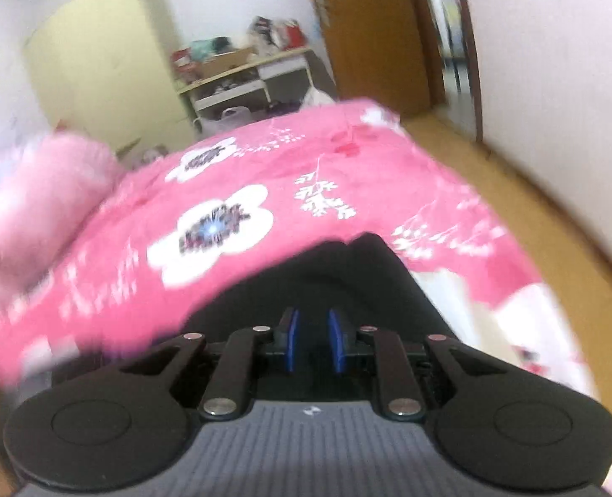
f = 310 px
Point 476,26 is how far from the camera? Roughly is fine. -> approximately 100 cm
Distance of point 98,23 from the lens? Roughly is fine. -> approximately 129 cm
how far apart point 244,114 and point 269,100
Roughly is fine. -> approximately 17 cm
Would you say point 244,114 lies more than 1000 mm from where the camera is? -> yes
